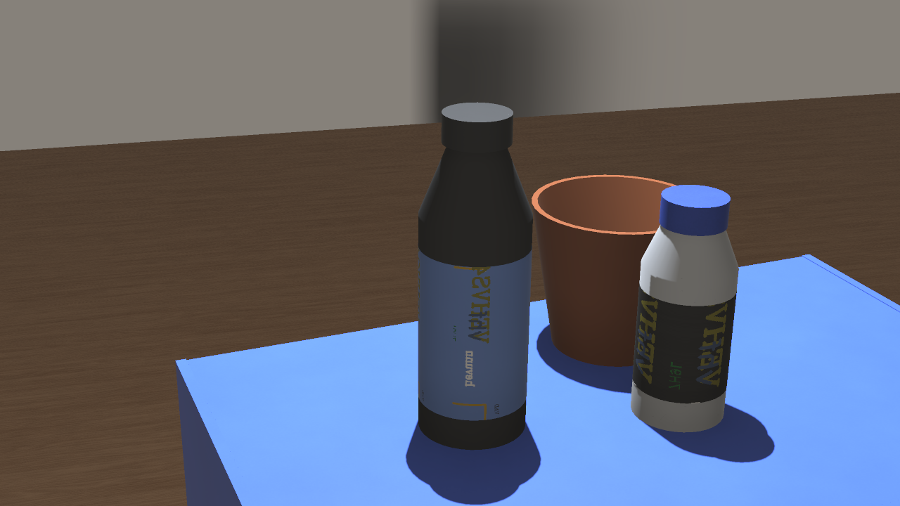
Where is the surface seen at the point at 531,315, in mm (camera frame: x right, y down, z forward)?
(45, 34, 688)

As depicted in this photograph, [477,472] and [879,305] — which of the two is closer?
[477,472]

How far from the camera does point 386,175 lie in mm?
4959

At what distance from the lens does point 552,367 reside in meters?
0.633

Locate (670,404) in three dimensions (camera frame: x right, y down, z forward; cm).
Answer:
(10.0, 6.9, 57.0)

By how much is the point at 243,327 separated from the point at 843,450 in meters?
3.217

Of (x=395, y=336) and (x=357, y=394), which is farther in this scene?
(x=395, y=336)

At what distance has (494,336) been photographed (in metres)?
0.539

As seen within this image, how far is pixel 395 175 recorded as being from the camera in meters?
4.960

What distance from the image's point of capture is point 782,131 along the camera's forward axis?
555.8cm

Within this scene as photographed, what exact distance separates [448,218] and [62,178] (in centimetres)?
462.8

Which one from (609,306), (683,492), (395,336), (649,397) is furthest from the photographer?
(395,336)

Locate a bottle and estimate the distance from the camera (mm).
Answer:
[474,284], 528 mm

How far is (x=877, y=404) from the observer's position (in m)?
0.600

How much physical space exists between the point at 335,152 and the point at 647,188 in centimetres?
460.5

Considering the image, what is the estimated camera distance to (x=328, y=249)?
167.06 inches

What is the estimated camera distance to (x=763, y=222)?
4516mm

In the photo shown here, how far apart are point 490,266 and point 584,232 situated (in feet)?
0.287
